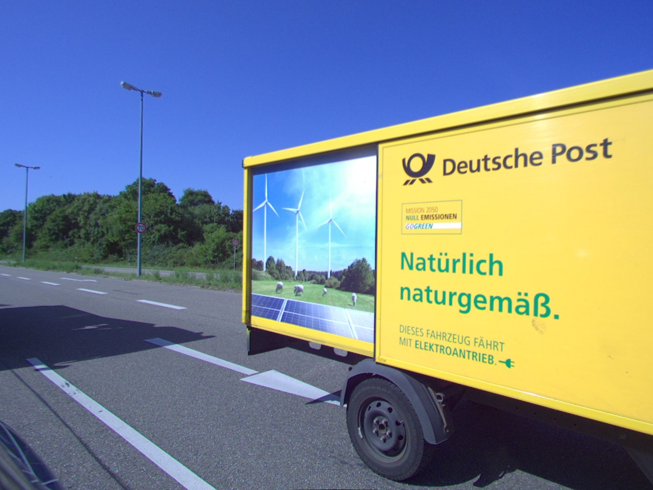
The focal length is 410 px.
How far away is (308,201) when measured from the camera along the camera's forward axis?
124 inches

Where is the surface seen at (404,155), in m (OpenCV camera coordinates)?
(0.48, -0.53, 2.48)

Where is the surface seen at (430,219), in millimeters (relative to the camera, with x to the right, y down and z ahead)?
(619, -147, 2389)

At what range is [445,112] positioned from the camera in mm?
2268

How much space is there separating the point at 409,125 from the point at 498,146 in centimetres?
55

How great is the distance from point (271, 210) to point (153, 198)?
56.2 meters

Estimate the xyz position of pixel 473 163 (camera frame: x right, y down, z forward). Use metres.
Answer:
(0.80, -0.43, 2.19)

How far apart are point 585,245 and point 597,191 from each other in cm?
24

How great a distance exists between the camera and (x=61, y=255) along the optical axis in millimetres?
77000

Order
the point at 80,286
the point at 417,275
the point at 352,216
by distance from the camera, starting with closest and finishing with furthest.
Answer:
the point at 417,275, the point at 352,216, the point at 80,286

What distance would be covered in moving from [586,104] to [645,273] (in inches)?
30.1

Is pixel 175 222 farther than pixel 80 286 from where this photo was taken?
Yes

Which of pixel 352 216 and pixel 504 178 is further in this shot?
pixel 352 216

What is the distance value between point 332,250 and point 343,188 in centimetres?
45

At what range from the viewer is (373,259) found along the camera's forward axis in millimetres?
2705

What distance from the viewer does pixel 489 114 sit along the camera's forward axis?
2109 mm

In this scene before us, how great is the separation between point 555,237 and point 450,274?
0.57m

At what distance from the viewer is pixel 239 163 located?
11.5ft

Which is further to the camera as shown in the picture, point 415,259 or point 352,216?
point 352,216

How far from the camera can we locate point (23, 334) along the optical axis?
7.78m

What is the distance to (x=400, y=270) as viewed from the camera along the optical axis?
2.49m

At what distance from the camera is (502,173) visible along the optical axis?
209 centimetres

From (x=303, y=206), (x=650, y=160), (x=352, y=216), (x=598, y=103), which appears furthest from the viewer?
(x=303, y=206)
